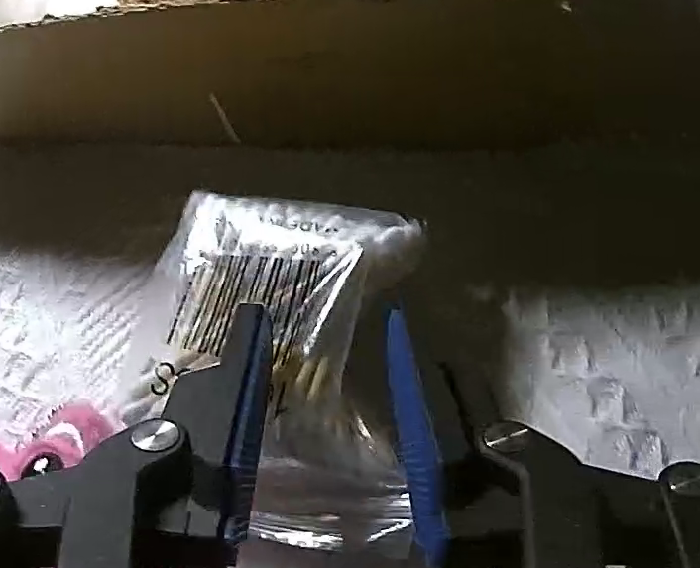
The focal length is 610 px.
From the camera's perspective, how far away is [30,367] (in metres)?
0.179

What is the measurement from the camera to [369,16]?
0.484ft

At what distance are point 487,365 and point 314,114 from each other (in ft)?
0.311

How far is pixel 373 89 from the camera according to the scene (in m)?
0.175

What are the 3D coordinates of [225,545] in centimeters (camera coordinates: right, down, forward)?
(-1.5, 3.4, 7.2)

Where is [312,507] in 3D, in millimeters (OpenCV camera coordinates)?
(-8, 51, 133)

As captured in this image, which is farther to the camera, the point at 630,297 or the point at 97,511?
the point at 630,297

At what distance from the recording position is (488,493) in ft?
0.259

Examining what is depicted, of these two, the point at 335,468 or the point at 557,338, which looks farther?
the point at 557,338

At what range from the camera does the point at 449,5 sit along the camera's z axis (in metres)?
0.141

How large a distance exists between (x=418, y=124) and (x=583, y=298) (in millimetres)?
75

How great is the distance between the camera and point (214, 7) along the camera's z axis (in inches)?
5.83

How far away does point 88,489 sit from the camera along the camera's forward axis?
7.0 centimetres

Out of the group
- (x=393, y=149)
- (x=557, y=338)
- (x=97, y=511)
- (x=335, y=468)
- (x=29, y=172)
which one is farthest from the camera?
(x=29, y=172)

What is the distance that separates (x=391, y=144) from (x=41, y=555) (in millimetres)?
166

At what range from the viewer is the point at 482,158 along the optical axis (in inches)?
7.72

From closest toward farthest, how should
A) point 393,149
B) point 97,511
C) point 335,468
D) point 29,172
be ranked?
1. point 97,511
2. point 335,468
3. point 393,149
4. point 29,172

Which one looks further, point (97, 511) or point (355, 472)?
point (355, 472)

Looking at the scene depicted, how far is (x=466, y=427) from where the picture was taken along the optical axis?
87 mm

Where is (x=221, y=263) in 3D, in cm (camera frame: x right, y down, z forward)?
(-3.2, -0.5, 14.9)

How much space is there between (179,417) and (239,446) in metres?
0.011

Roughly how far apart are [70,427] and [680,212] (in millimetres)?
185

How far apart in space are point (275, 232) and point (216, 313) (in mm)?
25
